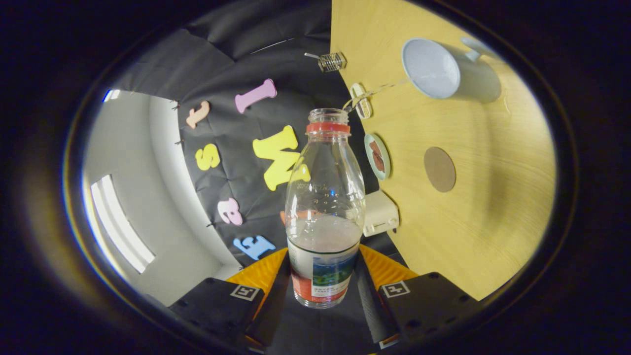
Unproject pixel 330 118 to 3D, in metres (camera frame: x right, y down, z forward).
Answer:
(0.006, -0.049, 0.098)

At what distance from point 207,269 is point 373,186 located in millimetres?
2611

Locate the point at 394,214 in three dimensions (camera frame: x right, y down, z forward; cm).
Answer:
(26.6, 12.8, 53.1)

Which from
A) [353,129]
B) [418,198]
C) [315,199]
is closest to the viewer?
[315,199]

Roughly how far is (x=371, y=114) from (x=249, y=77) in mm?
866

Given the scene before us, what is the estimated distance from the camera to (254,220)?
1.079 m

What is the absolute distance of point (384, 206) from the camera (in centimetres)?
53.8

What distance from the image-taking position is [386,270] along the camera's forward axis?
0.088 metres

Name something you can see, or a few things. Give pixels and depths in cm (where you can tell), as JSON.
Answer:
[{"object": "wooden table", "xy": [493, 222]}, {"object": "clear plastic bottle", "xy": [325, 206]}, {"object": "white cup", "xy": [434, 69]}, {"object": "small white box", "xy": [379, 213], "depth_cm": 53.6}, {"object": "round brown coaster", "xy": [439, 169], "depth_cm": 26.0}, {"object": "round green-rimmed dish", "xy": [378, 156]}]

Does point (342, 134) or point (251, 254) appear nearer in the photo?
point (342, 134)

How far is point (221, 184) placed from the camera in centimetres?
106.9

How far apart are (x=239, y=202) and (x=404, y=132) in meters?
1.120

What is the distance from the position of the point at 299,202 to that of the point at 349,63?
706 millimetres

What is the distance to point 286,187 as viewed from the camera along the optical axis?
93.8cm

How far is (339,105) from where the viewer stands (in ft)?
2.458

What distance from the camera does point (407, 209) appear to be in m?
0.482

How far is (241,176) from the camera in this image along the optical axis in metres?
1.008

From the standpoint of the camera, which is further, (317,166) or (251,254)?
(251,254)
